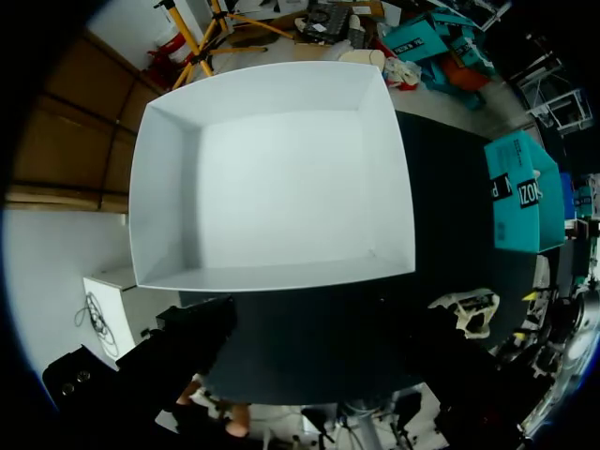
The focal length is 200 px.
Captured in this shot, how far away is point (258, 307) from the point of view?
1.133ft

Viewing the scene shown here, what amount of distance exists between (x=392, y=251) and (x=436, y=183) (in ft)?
0.708

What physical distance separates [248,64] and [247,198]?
1342mm

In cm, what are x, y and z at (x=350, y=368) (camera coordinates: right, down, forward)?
(9.8, 30.4, 34.9)

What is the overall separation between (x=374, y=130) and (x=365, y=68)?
0.104 m

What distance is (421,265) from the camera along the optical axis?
347 mm

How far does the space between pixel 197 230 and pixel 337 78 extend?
0.362 m

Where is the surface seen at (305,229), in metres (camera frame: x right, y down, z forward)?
(0.000, -0.002, 0.343)

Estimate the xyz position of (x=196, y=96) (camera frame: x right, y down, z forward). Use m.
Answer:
(-0.177, -0.218, 0.231)

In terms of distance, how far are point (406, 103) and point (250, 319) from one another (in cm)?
159.5

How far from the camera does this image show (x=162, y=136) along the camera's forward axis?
261 mm

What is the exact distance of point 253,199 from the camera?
0.341 meters

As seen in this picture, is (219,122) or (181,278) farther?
(219,122)

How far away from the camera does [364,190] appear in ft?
1.126

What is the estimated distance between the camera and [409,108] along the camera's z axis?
3.642ft

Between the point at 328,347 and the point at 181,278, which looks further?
the point at 328,347

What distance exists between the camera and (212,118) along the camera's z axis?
313 mm

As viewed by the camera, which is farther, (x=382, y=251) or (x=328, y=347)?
(x=328, y=347)

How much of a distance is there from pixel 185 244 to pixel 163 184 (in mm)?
126

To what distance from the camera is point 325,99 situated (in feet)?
0.983

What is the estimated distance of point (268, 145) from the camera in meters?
0.339
